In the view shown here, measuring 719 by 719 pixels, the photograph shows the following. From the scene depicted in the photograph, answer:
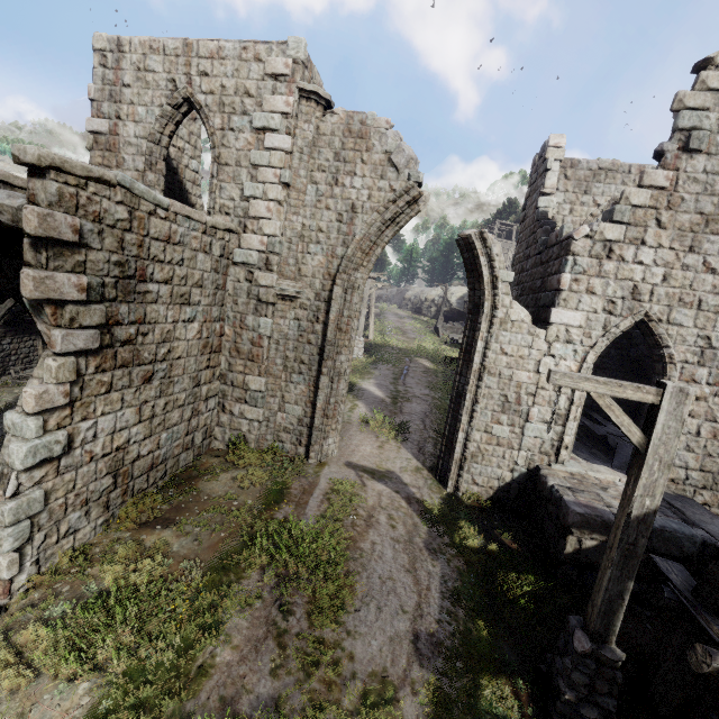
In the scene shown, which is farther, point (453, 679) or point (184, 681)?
point (453, 679)

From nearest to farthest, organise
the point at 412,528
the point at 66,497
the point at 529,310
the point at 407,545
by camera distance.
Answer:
the point at 66,497 → the point at 407,545 → the point at 412,528 → the point at 529,310

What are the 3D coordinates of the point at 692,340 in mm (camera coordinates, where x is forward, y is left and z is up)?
(8398, -7782, 433)

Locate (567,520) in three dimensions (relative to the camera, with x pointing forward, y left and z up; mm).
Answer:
(7168, -4155, -3214)

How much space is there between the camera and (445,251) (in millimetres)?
68562

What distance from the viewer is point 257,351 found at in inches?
388

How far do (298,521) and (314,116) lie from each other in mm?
9731

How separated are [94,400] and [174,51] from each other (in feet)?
30.1

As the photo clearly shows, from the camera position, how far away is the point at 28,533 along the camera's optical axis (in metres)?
5.52

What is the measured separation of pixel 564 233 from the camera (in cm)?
916

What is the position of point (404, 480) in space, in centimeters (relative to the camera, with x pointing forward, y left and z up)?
(990, -125, -333)

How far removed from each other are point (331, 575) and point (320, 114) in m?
10.6

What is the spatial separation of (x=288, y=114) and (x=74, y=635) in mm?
10921

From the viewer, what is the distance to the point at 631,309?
8.54 meters

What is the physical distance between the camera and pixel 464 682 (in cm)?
511

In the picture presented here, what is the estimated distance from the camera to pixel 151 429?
25.7 ft

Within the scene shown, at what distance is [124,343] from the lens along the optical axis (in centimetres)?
672

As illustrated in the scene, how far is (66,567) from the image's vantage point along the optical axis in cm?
604

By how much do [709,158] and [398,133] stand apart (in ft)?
22.9

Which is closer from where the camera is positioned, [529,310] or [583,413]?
[529,310]

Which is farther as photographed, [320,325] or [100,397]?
[320,325]

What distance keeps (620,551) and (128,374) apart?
333 inches

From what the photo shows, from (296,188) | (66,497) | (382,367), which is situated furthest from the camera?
(382,367)
